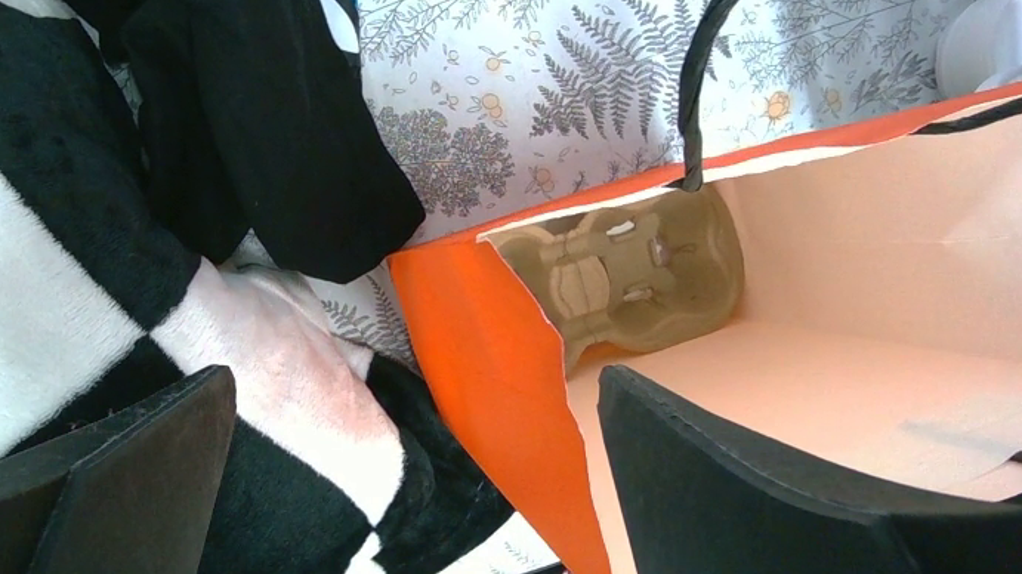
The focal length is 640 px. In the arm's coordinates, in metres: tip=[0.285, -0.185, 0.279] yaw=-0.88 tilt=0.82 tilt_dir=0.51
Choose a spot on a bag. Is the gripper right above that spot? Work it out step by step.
Bag: pixel (876, 357)
Going straight down, the gripper lands at: (347, 290)
Error right in the image: about 0.242 m
Error up in the image: about -0.023 m
Image right, in the arm's axes = (cos(yaw), sin(yaw)) = (cos(-0.88), sin(-0.88)) = (0.637, -0.771)
Image up, in the arm's axes = (-sin(yaw), cos(yaw)) = (0.771, 0.637)
Move = error right * image right + error up * image up = 0.242 * (0.637, -0.771) + (-0.023) * (0.771, 0.637) = (0.136, -0.201) m
Target = tip + move = (0.285, -0.185) + (0.136, -0.201) = (0.421, -0.386) m
Length of the move = sqrt(0.136^2 + (-0.201)^2) = 0.243 m
Lined up (within 0.02 m)? 0.243 >= 0.02, so no
